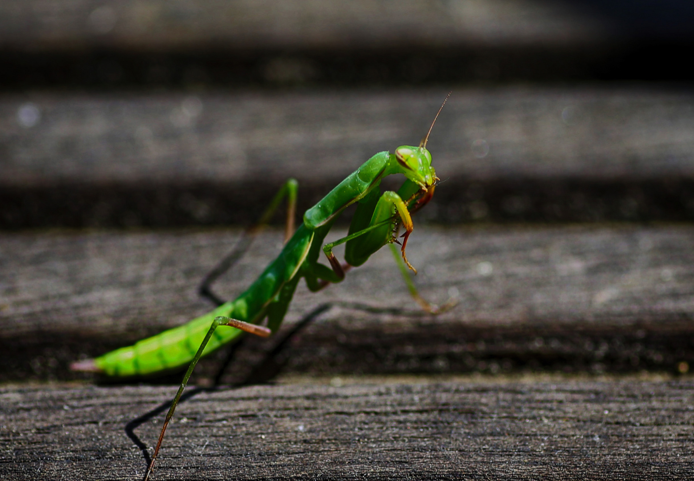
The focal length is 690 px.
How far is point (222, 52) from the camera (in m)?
0.119
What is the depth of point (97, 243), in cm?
9.6
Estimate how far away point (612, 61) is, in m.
0.123
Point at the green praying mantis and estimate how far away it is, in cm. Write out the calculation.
Location: (293, 267)
Edge pixels: (74, 370), (448, 95)
Apparent size = sqrt((448 - 74)**2 + (370 - 95)**2) = 464 px
Actual size ~ 5.7 cm
Distance from the camera = focal length * actual size / apparent size = 690 * 5.7 / 464 = 8.5 cm
